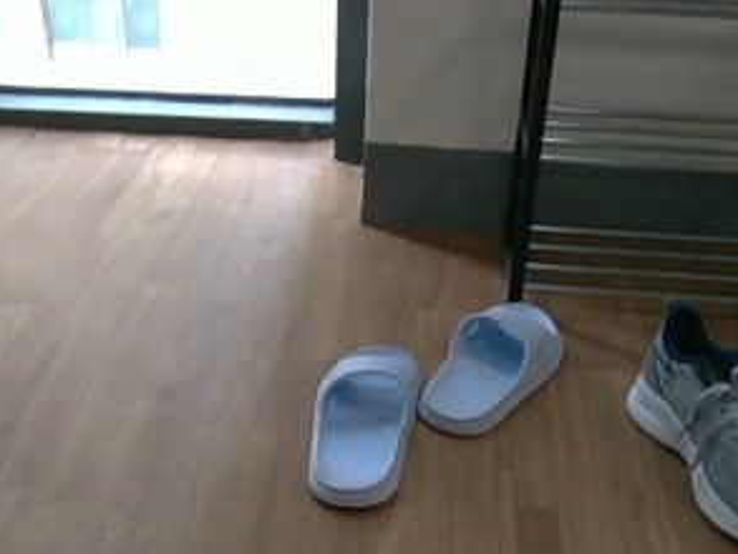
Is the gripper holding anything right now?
No gripper is visible, and nothing appears held.
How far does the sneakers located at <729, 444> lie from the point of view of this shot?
900 mm.
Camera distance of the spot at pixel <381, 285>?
1320 mm.
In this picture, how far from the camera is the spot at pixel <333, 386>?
1022 mm.
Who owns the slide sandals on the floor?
The photo can't tell me who owns them.
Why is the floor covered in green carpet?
It isn't; it's a brown wood-look floor.
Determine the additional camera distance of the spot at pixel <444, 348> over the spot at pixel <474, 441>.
178 mm.
